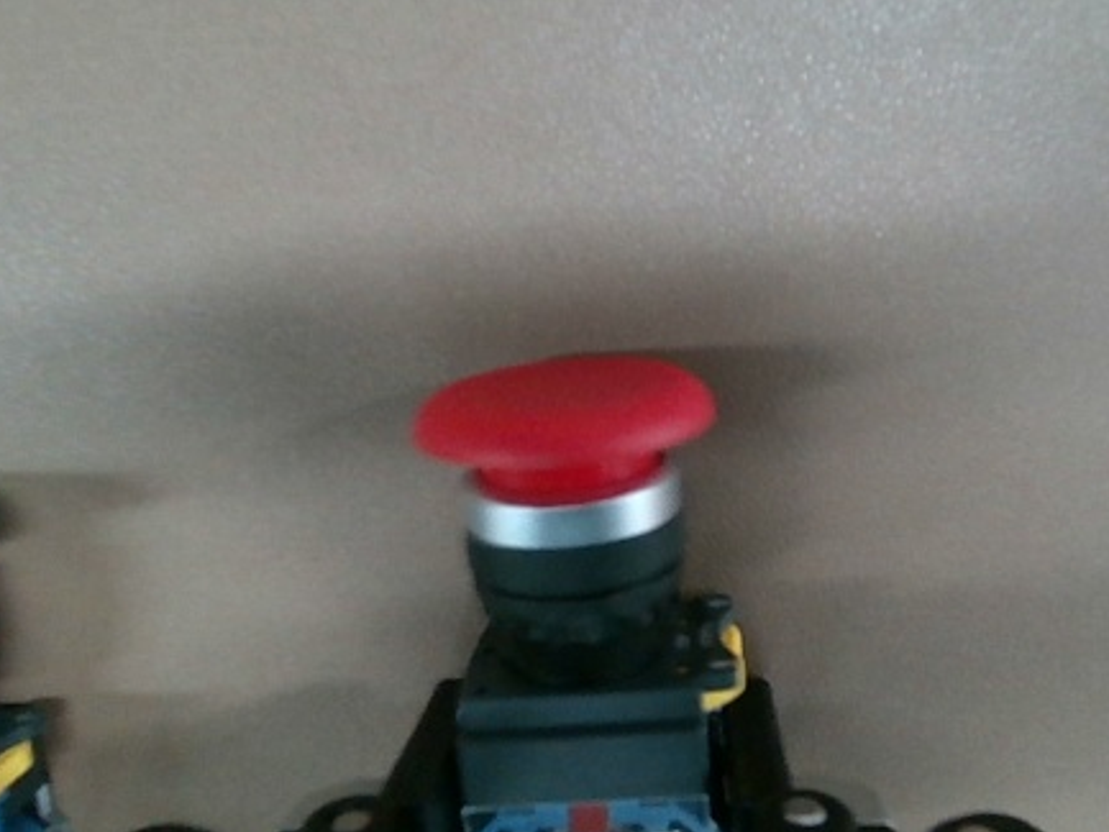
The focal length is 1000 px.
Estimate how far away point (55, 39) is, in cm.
14.5
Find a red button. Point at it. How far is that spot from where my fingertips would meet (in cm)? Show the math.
Where the fingertips would meet: pixel (601, 730), depth ≈ 16.4 cm
Red button: pixel (554, 431), depth ≈ 12.9 cm
Forward = object depth − fingertip depth = 12.9 − 16.4 = -3.5 cm
Right of the fingertips ≈ -0.4 cm
Down from the fingertips ≈ -5.2 cm
Distance = √(forward² + right² + down²) = √((-3.5)² + (-0.4)² + (-5.2)²) = 6.3 cm
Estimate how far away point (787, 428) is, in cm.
15.2
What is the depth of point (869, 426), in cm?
15.2
